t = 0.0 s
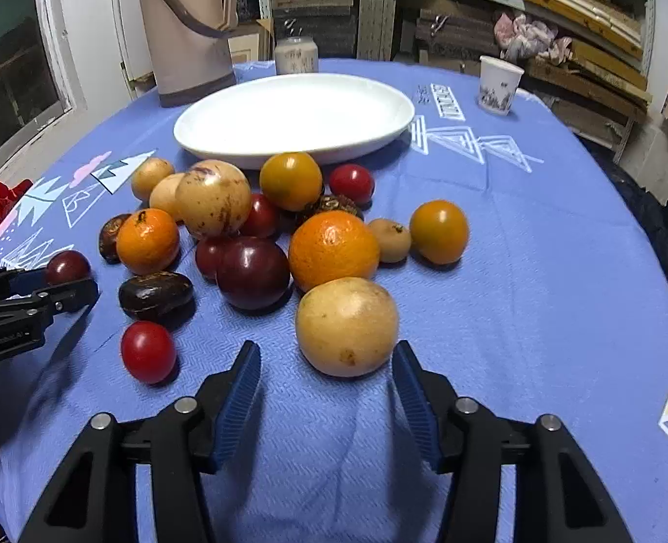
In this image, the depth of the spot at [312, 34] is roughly 1071 millimeters.
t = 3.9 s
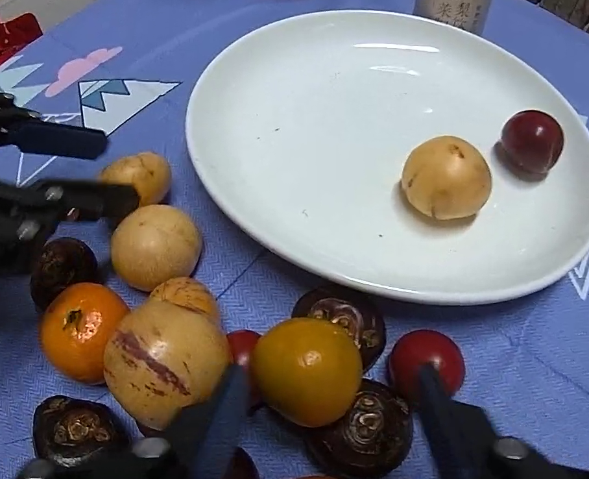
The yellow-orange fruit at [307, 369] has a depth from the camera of 120 millimeters.
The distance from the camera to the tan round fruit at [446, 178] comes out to 176 millimeters.
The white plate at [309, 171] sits 222 millimeters from the camera.
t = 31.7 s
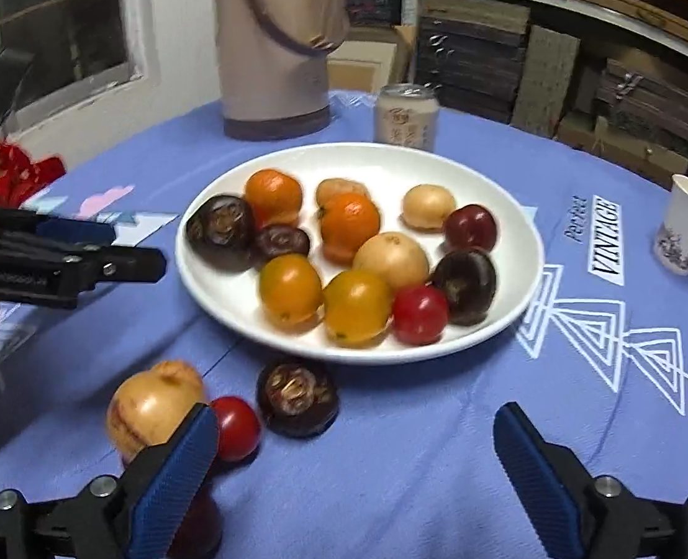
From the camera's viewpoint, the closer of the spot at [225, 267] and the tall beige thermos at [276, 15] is the spot at [225, 267].
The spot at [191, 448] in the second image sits 76 millimeters from the camera.
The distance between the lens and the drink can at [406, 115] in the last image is 337 millimeters.
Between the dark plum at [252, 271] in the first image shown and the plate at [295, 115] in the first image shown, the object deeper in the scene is the plate.
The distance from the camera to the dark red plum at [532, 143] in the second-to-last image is 194 millimeters.
